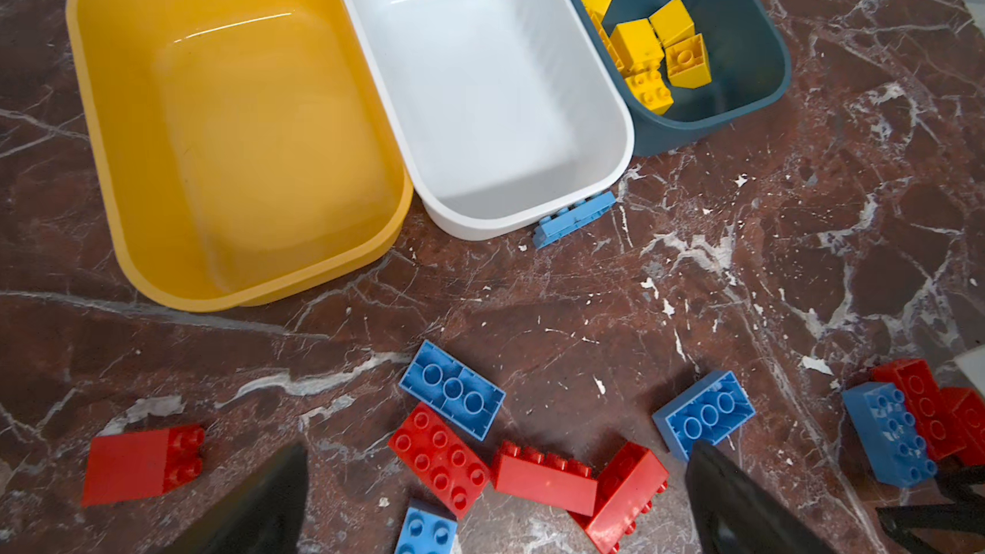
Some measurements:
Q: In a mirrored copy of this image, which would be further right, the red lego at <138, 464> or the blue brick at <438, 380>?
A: the red lego
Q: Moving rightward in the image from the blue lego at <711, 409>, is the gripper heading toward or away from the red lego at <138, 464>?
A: away from
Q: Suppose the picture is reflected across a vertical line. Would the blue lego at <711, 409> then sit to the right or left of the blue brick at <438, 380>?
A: left
